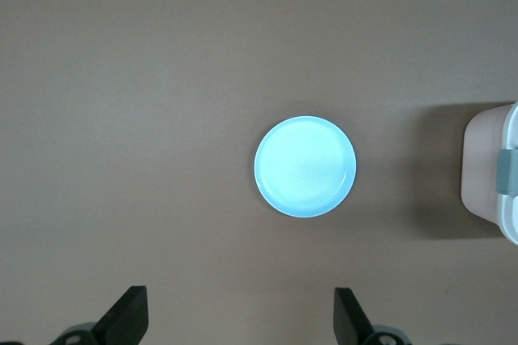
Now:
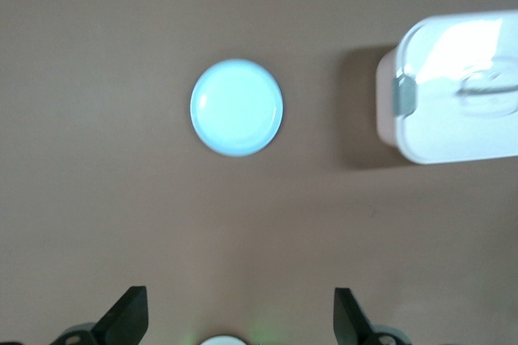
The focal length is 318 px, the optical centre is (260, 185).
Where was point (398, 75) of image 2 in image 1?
[509, 147]
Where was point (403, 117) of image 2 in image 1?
[511, 195]
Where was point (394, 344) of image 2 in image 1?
on the gripper
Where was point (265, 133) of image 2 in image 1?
[334, 194]
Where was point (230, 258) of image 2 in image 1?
[282, 327]
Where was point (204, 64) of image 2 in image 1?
[272, 117]
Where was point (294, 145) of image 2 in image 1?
[364, 208]
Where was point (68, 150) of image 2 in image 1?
[120, 199]
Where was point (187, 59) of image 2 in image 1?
[255, 110]
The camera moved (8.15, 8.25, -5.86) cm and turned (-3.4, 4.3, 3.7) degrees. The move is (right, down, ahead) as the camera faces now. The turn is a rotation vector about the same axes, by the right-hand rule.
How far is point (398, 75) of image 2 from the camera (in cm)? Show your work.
Same point in image 1: (509, 147)
Lens distortion: small
Corrected for the turn = (509, 147) rotated by (3.4, -4.3, -3.7) degrees = (471, 116)
Shift in x = 471 - 398 = 73 px
Pixels from centre = 471 - 260 = 211 px
Depth = (focal length * move right - pixels from centre * move ahead) / shift = (318 * 8.15 - 211 * (-5.86)) / 73 = (2591.7 - (-1236.46)) / 73 = 3828.16 / 73 = 52.4 cm
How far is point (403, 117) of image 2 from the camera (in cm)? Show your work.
Same point in image 1: (511, 195)
Lens distortion: small
Corrected for the turn = (511, 195) rotated by (3.4, -4.3, -3.7) degrees = (474, 161)
Shift in x = 474 - 403 = 71 px
Pixels from centre = 474 - 260 = 214 px
Depth = (focal length * move right - pixels from centre * move ahead) / shift = (318 * 8.15 - 214 * (-5.86)) / 71 = (2591.7 - (-1254.04)) / 71 = 3845.74 / 71 = 54.2 cm
